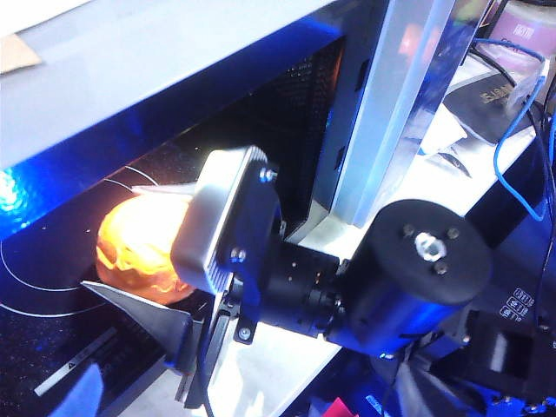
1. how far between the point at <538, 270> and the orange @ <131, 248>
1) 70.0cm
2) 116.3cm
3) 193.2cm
1
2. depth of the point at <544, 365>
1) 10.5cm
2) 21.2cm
2
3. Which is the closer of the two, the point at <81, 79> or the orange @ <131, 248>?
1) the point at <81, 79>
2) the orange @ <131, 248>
1
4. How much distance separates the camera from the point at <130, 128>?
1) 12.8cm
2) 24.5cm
1
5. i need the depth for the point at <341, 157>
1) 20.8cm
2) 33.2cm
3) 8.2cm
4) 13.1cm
2
